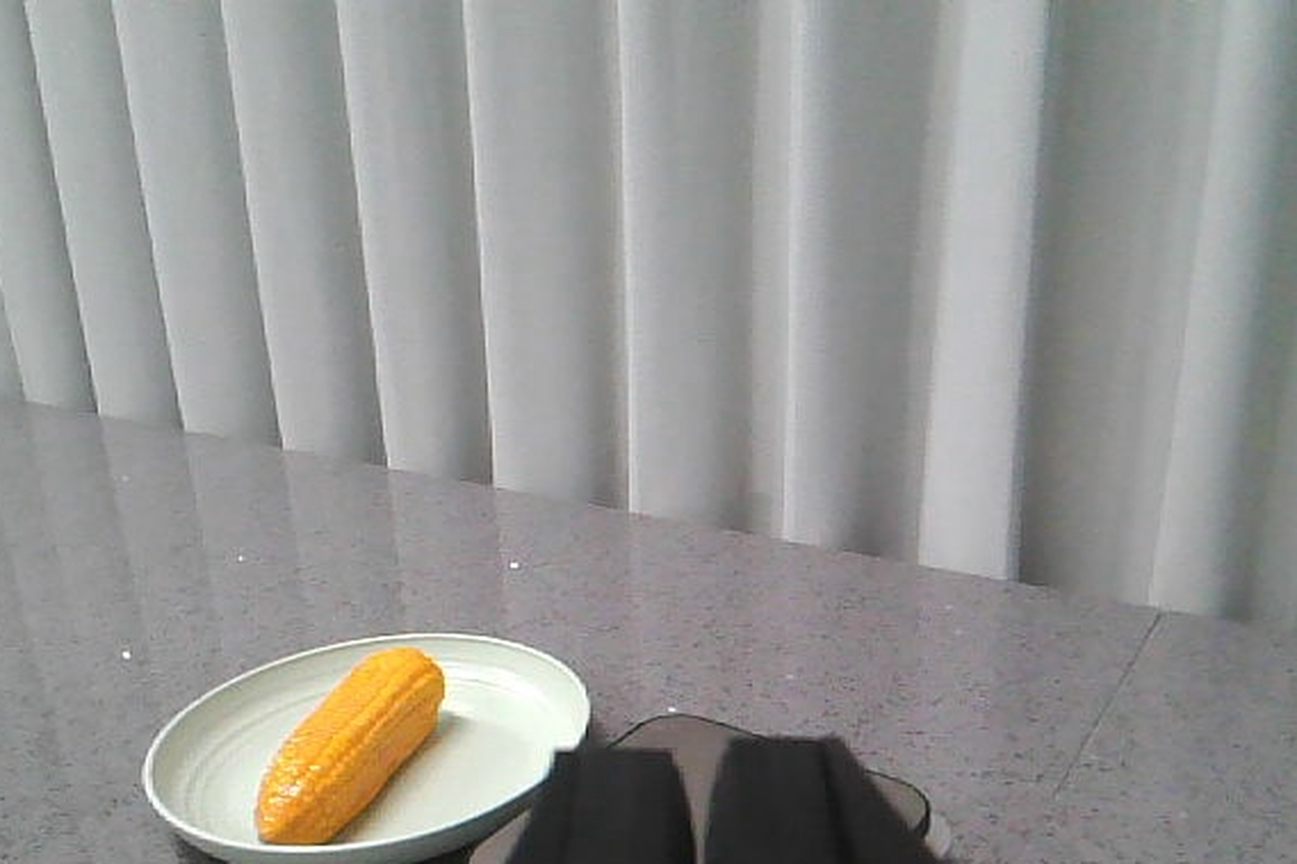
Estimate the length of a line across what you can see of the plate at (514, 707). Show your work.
Actual size: about 19.2 cm
Edge pixels: (148, 799), (589, 711)
Apparent size = sqrt((589 - 148)^2 + (799 - 711)^2) = 450 px
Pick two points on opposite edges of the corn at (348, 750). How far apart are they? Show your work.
Actual size: about 4.4 cm
Edge pixels: (311, 715), (384, 784)
Apparent size = sqrt((384 - 311)^2 + (784 - 715)^2) = 100 px
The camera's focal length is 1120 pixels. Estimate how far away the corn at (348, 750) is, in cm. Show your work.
Depth = focal length * actual size / apparent size = 1120 * 4.4 / 100 = 49.3 cm
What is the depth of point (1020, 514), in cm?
74.4
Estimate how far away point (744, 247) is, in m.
0.80
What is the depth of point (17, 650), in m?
0.68
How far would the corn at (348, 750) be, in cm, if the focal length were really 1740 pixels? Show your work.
Depth = focal length * actual size / apparent size = 1740 * 4.4 / 100 = 76.6 cm
